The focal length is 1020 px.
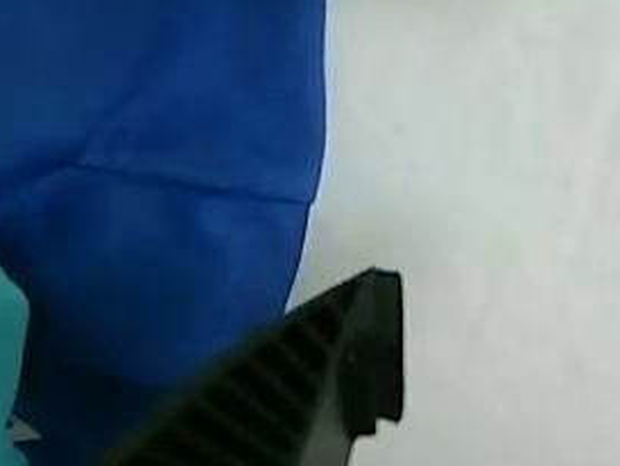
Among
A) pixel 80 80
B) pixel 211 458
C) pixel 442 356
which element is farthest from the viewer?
pixel 442 356

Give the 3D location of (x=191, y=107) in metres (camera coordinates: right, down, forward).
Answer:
(-0.019, -0.021, 0.171)

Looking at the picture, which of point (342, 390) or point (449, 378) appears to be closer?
point (342, 390)

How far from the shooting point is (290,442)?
0.105m

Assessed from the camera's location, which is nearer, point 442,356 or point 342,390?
point 342,390

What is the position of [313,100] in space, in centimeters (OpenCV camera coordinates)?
(0.0, -2.3, 17.5)

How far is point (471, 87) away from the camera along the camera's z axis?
174 millimetres

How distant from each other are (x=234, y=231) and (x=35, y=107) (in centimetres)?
3.9

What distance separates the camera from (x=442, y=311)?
19.4 centimetres

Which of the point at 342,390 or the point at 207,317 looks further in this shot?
the point at 207,317

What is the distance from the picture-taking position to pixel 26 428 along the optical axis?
0.185 meters

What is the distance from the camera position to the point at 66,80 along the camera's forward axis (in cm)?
16.2

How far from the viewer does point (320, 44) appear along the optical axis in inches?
6.75

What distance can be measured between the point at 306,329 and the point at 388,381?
0.015 meters

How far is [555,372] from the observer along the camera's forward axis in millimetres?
195

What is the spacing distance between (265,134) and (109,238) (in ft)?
0.100

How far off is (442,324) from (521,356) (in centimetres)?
1.7

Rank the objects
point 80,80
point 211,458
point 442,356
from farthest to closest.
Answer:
point 442,356 → point 80,80 → point 211,458

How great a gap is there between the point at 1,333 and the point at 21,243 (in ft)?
0.049

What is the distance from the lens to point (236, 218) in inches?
7.03

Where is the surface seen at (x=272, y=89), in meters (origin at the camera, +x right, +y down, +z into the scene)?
(-0.006, -0.024, 0.173)

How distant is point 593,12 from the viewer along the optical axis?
165mm

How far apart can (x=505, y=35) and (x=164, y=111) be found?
5.8cm
